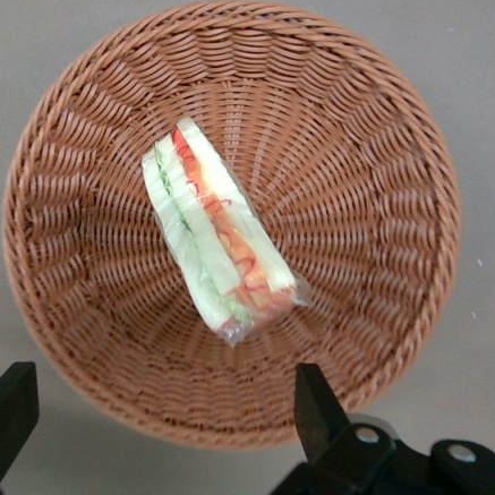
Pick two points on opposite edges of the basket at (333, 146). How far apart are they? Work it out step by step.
True size ≈ 29.1 cm
Edge pixels: (25, 317), (438, 128)
Size in the image = √((438 - 25)² + (317 - 128)²) = 454 px
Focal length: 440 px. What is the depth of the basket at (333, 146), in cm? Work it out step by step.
Distance from the camera = focal length × true size / size in the image = 440 × 29.1 / 454 = 28.2 cm
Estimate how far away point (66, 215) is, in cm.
31.6
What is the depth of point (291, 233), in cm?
31.9
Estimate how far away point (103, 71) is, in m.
0.270
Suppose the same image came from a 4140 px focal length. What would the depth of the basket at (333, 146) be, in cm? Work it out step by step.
Distance from the camera = focal length × true size / size in the image = 4140 × 29.1 / 454 = 265.4 cm
